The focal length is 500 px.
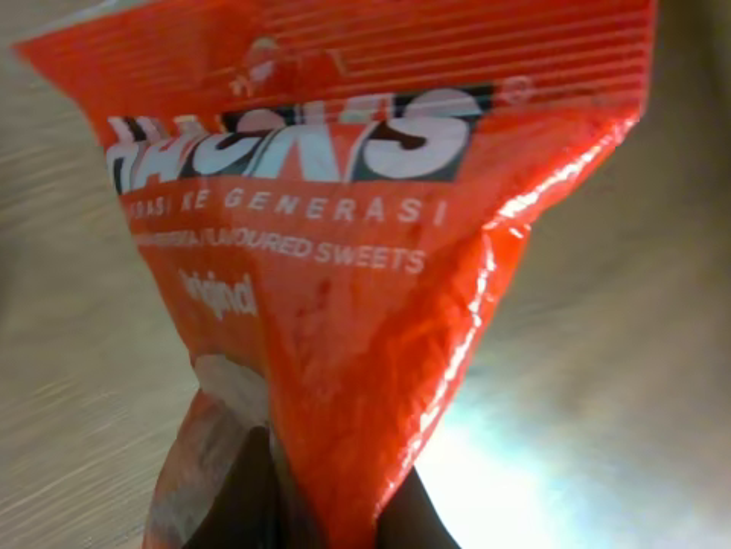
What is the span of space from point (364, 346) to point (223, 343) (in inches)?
1.26

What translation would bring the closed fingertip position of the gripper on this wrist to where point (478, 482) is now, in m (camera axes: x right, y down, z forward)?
(0.079, 0.095, 0.222)

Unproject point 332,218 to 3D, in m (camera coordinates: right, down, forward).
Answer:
(-0.005, -0.009, 0.079)

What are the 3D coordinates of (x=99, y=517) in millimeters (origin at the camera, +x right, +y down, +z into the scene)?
(-116, 106, 204)

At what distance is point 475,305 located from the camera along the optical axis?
7.1 centimetres

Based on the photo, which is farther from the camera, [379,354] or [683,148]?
[683,148]

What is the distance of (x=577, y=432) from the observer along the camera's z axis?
1.196ft

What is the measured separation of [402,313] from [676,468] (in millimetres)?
457

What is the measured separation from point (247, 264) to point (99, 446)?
17.6cm

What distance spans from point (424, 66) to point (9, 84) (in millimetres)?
200

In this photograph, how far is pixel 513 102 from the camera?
0.08 m

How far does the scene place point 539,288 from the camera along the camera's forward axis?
1.152 ft

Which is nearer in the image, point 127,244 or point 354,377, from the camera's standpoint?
point 354,377

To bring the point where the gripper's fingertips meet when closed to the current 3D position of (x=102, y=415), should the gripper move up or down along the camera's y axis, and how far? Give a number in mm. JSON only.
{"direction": "down", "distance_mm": 28}

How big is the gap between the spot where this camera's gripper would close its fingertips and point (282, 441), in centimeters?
2.9

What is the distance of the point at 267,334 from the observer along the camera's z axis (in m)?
0.07

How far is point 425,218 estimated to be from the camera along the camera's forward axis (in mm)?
75

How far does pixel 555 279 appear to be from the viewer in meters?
0.36

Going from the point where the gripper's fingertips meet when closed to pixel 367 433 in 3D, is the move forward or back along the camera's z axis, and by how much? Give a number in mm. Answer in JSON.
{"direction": "back", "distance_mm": 30}

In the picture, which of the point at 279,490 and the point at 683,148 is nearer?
the point at 279,490

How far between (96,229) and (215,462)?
6.19 inches

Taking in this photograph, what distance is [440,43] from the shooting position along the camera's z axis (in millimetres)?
81

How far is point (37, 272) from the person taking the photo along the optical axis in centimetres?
19.6

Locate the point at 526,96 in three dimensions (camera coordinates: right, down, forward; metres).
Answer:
(0.025, -0.027, 0.079)

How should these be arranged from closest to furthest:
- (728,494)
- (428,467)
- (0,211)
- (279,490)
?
(279,490) < (0,211) < (428,467) < (728,494)

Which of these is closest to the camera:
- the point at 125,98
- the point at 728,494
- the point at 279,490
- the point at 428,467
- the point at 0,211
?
the point at 279,490
